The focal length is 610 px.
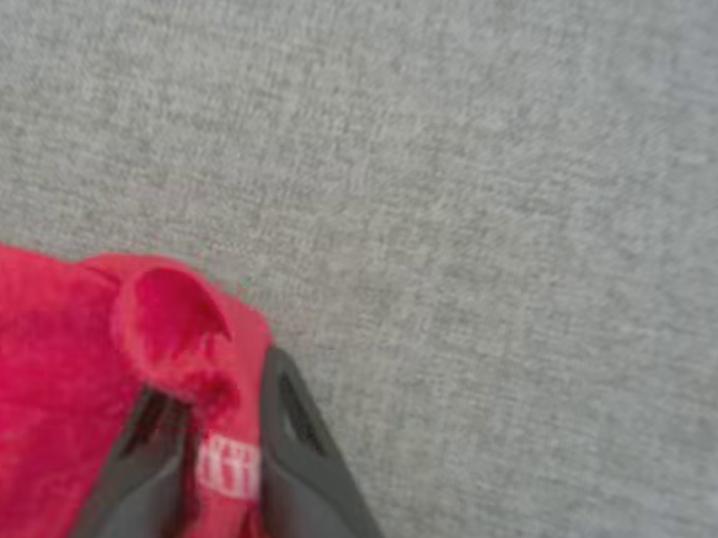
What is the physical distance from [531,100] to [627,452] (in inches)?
2.27

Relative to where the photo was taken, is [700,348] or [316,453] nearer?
[316,453]

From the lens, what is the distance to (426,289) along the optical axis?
10.2cm

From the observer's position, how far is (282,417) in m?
0.078

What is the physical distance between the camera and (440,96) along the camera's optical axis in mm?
108

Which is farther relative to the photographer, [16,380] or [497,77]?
[497,77]

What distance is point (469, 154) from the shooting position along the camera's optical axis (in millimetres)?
107

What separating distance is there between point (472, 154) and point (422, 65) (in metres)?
0.017

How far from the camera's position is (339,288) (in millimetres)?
99

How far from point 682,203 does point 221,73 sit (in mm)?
77

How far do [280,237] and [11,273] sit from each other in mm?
42

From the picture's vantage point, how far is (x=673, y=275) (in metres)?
0.111

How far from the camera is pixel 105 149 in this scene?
9.3cm

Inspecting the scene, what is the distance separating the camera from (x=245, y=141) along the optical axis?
99 mm

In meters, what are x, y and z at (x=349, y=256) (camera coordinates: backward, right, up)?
(-0.100, -0.002, 0.002)

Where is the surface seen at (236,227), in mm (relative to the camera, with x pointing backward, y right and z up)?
(-96, -19, 7)

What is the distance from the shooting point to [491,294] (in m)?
0.104

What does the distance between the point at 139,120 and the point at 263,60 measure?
22mm

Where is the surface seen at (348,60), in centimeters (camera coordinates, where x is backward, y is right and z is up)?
(-10.5, -0.2, 3.4)

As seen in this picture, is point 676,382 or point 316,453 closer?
point 316,453
